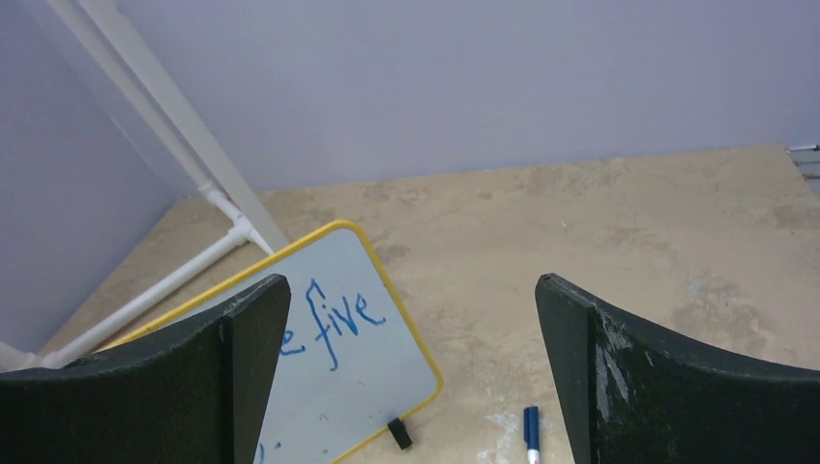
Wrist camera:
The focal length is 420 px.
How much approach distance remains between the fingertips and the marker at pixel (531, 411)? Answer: 6.9 centimetres
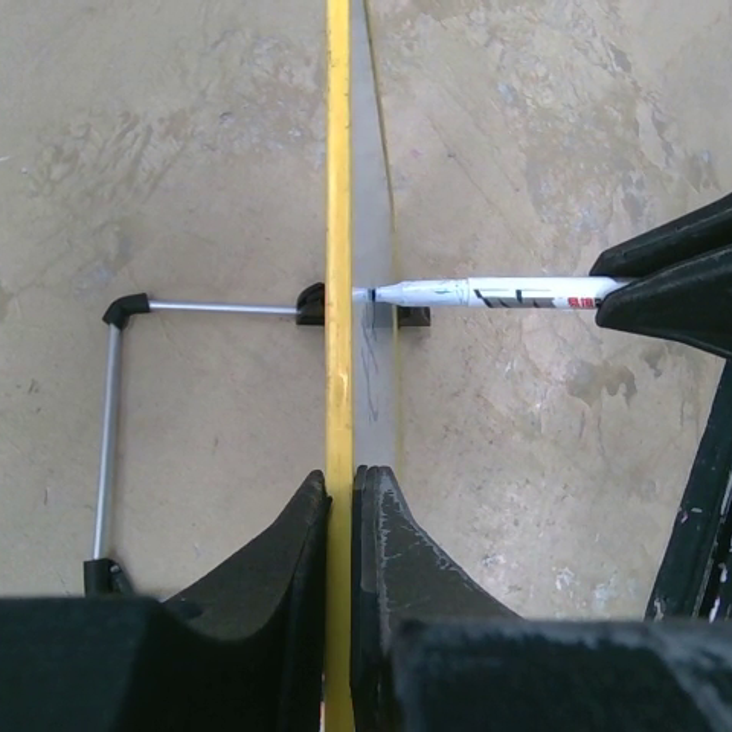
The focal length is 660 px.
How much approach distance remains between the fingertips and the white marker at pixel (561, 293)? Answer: 7.4 centimetres
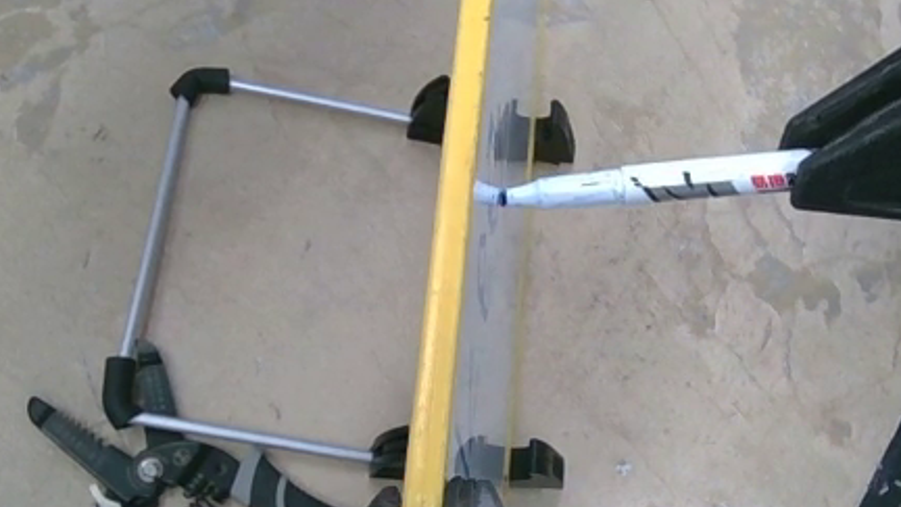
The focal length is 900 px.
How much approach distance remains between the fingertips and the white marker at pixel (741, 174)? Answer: 9.7 centimetres
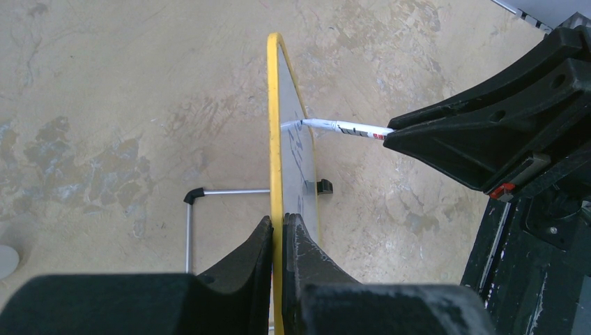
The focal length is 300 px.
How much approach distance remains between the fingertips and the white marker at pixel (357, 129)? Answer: 10.5 centimetres
